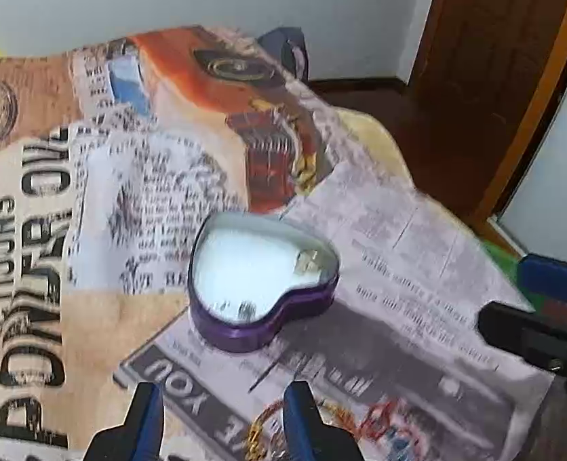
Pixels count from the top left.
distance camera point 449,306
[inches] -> 11.4 inches.
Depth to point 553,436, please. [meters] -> 0.204 meters.
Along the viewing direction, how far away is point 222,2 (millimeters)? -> 1353 millimeters.
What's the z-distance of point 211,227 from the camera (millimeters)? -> 288 millimeters.
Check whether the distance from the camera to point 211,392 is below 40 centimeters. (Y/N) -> Y.
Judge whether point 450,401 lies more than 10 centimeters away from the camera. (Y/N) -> Y.
